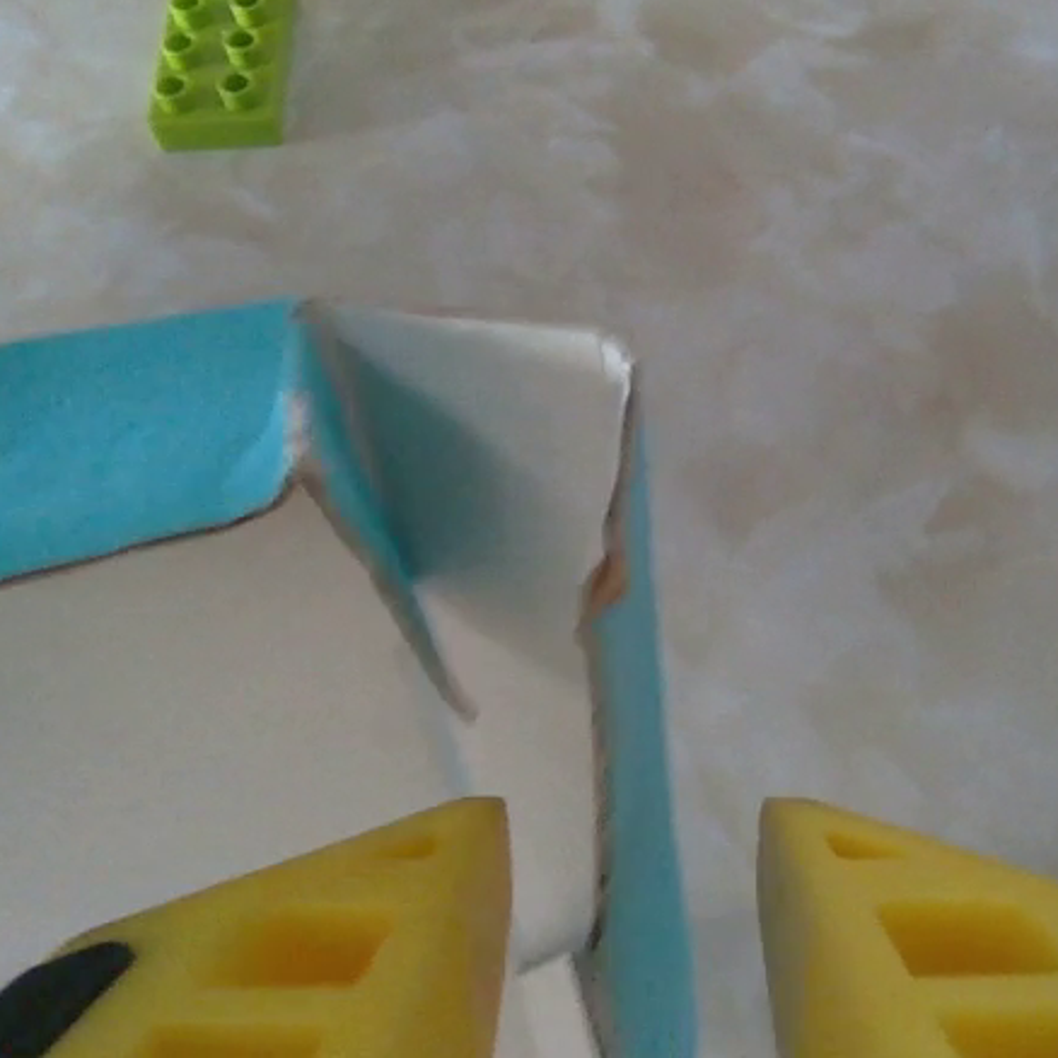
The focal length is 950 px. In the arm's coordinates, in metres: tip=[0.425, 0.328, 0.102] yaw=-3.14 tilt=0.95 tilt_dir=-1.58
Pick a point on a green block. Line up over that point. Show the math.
Green block: at (221, 85)
Where the gripper would land: (624, 919)
Offset right in the image: about -0.103 m
Offset up in the image: about 0.192 m
Image right, in the arm's axes = (cos(yaw), sin(yaw)) = (cos(-3.14), sin(-3.14)) = (-1.000, -0.002)
Image up, in the arm's axes = (-sin(yaw), cos(yaw)) = (0.002, -1.000)
Move = offset right * image right + offset up * image up = -0.103 * (-1.000, -0.002) + 0.192 * (0.002, -1.000) = (0.103, -0.192) m
New position = tip + move = (0.425, 0.328) + (0.103, -0.192) = (0.528, 0.136) m
Length of the move = sqrt(0.103^2 + (-0.192)^2) = 0.218 m
Lined up already (within 0.02 m)? 0.218 >= 0.02, so no
